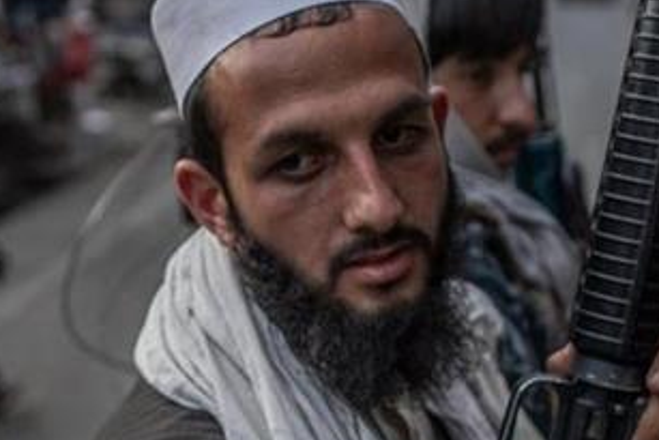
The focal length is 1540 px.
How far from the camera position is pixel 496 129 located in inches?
103

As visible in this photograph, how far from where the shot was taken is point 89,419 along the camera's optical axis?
6831 mm

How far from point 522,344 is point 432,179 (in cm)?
70

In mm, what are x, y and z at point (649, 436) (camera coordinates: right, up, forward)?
(317, -215, 1496)

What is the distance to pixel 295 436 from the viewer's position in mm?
1530

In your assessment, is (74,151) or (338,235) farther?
(74,151)

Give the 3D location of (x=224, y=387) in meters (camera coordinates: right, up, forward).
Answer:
(-0.11, -0.17, 1.57)

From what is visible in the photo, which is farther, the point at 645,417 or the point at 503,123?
the point at 503,123

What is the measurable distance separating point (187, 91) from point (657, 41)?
19.7 inches

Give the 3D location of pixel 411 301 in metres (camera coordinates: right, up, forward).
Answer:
(0.09, -0.09, 1.62)

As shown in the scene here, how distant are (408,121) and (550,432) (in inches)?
14.1

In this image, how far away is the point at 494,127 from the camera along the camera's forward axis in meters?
2.60

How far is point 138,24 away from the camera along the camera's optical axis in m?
22.6

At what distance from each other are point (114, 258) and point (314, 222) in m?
0.80

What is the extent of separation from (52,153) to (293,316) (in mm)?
12571

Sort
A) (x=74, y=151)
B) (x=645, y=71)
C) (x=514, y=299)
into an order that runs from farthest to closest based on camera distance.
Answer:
(x=74, y=151)
(x=514, y=299)
(x=645, y=71)

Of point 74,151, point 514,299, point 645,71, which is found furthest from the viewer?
point 74,151

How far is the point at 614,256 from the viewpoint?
1.52 metres

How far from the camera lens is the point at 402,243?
5.29 feet

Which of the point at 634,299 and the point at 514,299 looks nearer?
the point at 634,299

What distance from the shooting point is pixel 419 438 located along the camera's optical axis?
1723 mm

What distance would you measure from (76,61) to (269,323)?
14.5 m

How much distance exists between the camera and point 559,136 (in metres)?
2.90
